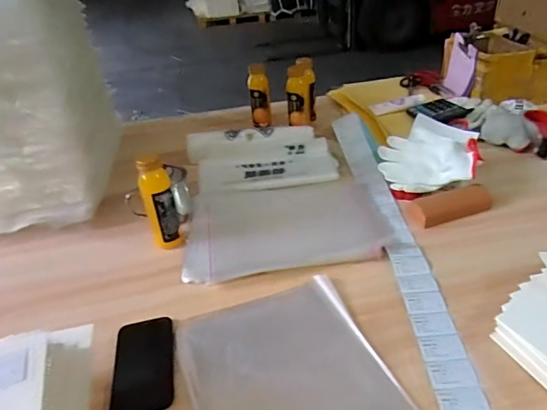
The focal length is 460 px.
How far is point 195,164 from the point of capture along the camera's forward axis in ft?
3.379

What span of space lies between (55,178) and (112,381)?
43.0 cm

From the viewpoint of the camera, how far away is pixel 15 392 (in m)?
0.430

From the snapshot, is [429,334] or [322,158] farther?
[322,158]

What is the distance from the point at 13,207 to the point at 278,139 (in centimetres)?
53.5

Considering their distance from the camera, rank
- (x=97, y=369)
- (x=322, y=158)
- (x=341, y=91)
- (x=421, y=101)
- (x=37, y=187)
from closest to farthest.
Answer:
1. (x=97, y=369)
2. (x=37, y=187)
3. (x=322, y=158)
4. (x=421, y=101)
5. (x=341, y=91)

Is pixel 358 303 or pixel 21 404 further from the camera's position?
pixel 358 303

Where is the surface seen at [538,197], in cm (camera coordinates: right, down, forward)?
(52.1, -1.5, 86.3)

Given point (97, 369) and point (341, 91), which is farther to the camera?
point (341, 91)

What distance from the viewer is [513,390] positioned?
0.555 metres

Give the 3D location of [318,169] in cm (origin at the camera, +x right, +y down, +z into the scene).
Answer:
(9.7, -7.6, 96.6)

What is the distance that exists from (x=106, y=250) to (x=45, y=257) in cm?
11.0

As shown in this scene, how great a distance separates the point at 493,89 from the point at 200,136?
75.6 centimetres

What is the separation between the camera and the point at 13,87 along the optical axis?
2.496 feet

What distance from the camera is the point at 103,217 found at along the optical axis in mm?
940

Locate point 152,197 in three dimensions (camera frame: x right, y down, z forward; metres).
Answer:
(-0.199, -0.012, 0.773)

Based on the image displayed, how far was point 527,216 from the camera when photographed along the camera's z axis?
0.826m

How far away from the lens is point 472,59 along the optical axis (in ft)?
3.780

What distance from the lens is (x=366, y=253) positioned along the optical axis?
758 mm

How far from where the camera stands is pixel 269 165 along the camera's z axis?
99.2cm

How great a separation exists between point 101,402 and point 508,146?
940 millimetres

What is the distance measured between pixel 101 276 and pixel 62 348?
320 mm

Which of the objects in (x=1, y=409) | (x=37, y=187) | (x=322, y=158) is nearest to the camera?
(x=1, y=409)
